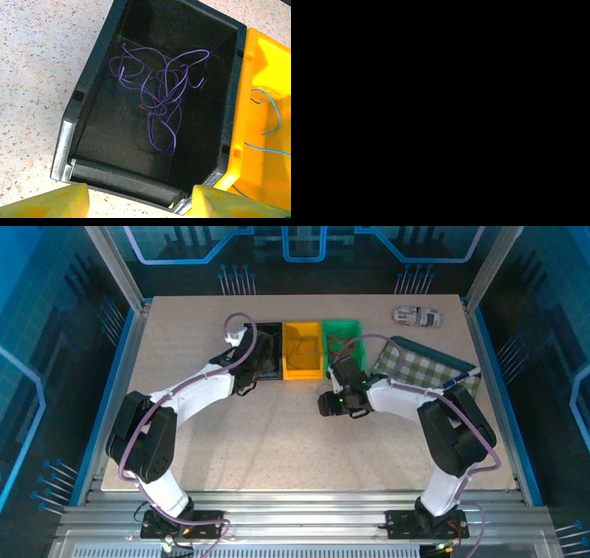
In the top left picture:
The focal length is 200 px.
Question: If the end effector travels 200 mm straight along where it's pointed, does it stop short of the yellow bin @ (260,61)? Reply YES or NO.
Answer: NO

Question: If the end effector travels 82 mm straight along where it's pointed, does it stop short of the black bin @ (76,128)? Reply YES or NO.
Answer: NO

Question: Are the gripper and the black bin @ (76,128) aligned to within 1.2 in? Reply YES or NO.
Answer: NO

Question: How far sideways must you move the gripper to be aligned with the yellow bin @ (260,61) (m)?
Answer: Maybe 0.125 m to the right.

